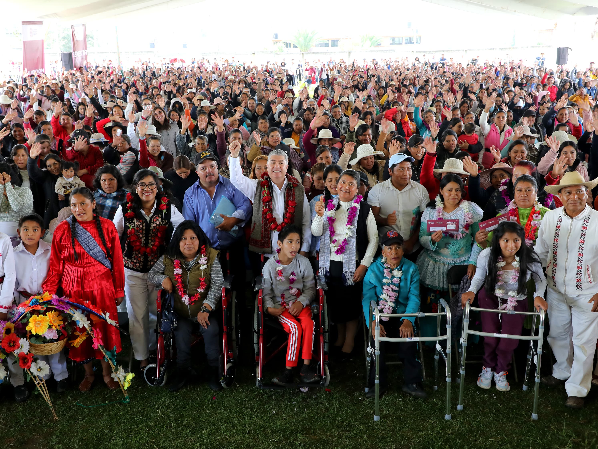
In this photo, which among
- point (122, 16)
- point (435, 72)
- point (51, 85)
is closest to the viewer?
point (51, 85)

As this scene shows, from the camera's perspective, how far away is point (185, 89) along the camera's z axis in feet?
51.0

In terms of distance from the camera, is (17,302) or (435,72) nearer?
(17,302)

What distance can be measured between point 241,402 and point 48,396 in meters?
1.45

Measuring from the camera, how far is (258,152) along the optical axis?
6.28 m

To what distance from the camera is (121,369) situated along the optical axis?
3723 millimetres

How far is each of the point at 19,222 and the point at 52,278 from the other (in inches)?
21.0

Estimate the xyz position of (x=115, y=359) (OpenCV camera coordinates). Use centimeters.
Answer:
(-146, 107, 393)

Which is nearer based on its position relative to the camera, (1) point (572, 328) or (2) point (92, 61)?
(1) point (572, 328)

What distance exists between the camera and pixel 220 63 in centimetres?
4713

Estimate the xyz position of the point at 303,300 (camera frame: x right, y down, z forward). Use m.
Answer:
(0.03, 0.61, 4.03)

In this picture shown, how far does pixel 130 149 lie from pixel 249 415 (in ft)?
13.4

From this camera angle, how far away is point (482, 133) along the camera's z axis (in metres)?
8.18

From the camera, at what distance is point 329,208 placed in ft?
14.1

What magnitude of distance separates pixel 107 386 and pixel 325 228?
2.22 meters

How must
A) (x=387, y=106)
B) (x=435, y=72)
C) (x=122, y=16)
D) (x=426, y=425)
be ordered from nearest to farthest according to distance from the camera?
(x=426, y=425)
(x=387, y=106)
(x=435, y=72)
(x=122, y=16)

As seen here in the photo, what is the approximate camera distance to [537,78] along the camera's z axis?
1761cm

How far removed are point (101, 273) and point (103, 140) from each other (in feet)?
11.4

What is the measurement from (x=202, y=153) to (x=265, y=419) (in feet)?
8.48

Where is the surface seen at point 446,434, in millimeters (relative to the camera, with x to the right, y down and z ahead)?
(1009, 1431, 3408)

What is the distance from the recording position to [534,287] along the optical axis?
13.1 ft

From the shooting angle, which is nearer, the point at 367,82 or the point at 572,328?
the point at 572,328

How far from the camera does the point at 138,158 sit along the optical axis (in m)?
6.19
